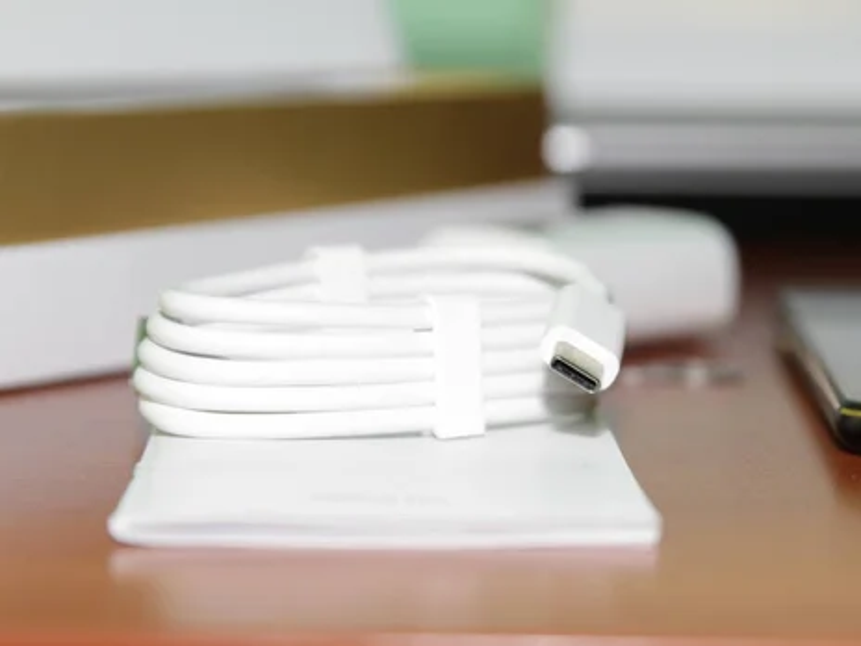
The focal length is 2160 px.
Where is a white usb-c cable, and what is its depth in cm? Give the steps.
Pixel: (375, 346)
Edge pixels: (138, 364), (620, 323)
Size in the image = sqrt((620 - 138)^2 + (364 - 323)^2) = 484 px
Actual size: about 7.2 cm
Depth = focal length * actual size / size in the image = 2160 * 7.2 / 484 = 32.1 cm
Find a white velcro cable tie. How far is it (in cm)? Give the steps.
Pixel: (457, 366)
Edge pixels: (453, 296), (461, 437)
Size in the image = sqrt((461 - 453)^2 + (437 - 296)^2) = 141 px
Actual size: about 2.1 cm
Depth = focal length * actual size / size in the image = 2160 * 2.1 / 141 = 32.2 cm
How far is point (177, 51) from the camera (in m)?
0.41
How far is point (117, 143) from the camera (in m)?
0.37
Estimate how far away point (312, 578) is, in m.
0.28
